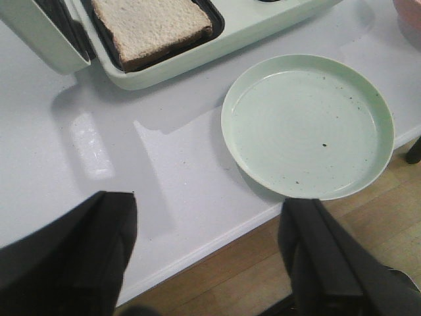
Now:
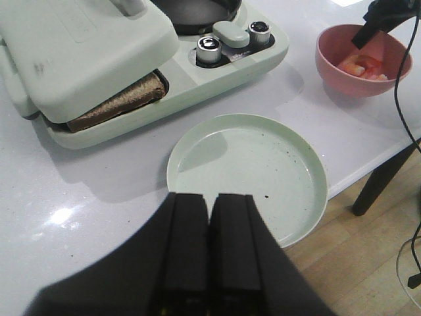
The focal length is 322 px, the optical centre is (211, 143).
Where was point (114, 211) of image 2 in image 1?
[169, 152]
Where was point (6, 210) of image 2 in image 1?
[72, 147]
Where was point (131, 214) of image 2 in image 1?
[186, 156]
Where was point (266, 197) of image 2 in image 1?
[324, 145]
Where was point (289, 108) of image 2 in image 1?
[355, 48]
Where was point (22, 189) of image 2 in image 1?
[84, 128]
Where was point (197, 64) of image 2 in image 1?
out of view
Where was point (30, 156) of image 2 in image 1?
[89, 95]
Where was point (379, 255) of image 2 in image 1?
out of view
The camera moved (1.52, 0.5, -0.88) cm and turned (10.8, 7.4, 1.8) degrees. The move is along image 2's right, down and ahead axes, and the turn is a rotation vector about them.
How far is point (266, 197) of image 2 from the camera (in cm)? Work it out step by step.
Match in image 1: (324, 145)
Lens distortion: small
Corrected for the turn = (324, 145) rotated by (-10.8, -7.4, -1.8) degrees = (281, 203)
Parallax in x = 281 - 266 = 15 px
Pixels from centre = 281 - 211 = 70 px
Depth = (focal length * move right - pixels from centre * move ahead) / parallax = (322 * 1.52 - 70 * (-0.88)) / 15 = (489.44 - (-61.6)) / 15 = 551.04 / 15 = 36.7 cm
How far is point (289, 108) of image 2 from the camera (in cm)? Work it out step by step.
Match in image 1: (355, 48)
Lens distortion: small
Corrected for the turn = (355, 48) rotated by (-10.8, -7.4, -1.8) degrees = (301, 111)
Parallax in x = 301 - 289 = 12 px
Pixels from centre = 301 - 211 = 90 px
Depth = (focal length * move right - pixels from centre * move ahead) / parallax = (322 * 1.52 - 90 * (-0.88)) / 12 = (489.44 - (-79.2)) / 12 = 568.64 / 12 = 47.4 cm
